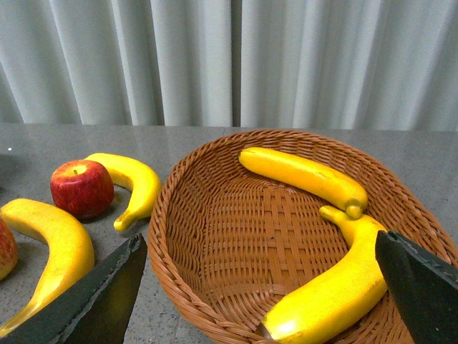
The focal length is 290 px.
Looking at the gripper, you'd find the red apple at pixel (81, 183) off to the left in this shot.
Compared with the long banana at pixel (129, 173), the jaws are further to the right in the image.
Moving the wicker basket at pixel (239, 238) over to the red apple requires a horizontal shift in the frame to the left.
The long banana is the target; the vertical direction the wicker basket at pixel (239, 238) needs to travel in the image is up.
